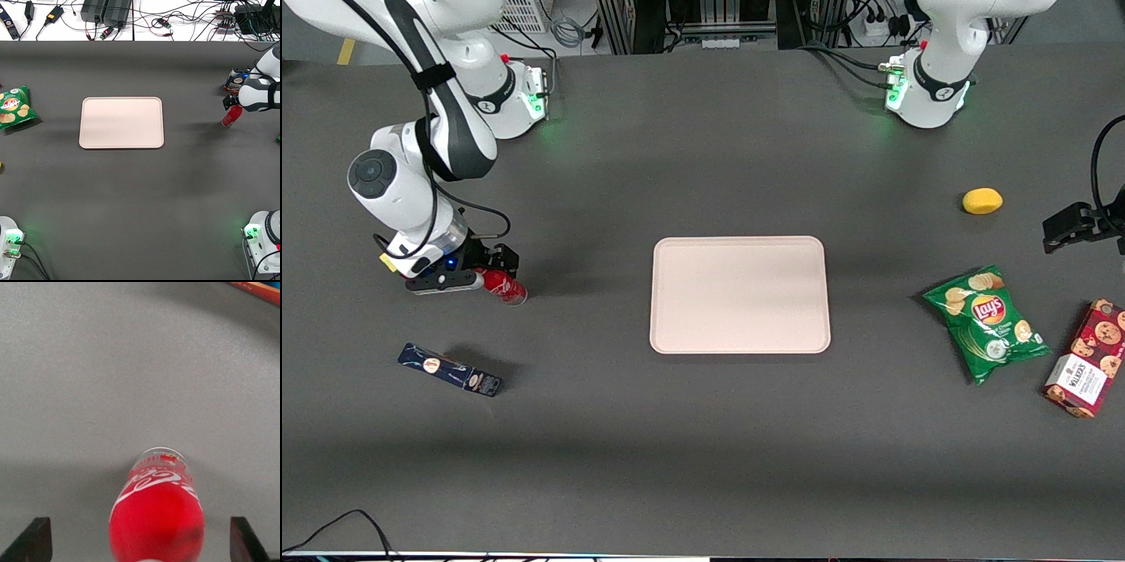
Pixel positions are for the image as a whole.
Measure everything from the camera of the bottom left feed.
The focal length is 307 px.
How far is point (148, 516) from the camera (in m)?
0.14
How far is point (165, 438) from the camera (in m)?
0.27
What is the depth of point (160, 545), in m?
0.13
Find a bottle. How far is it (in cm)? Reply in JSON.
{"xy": [157, 533], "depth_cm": 13.6}
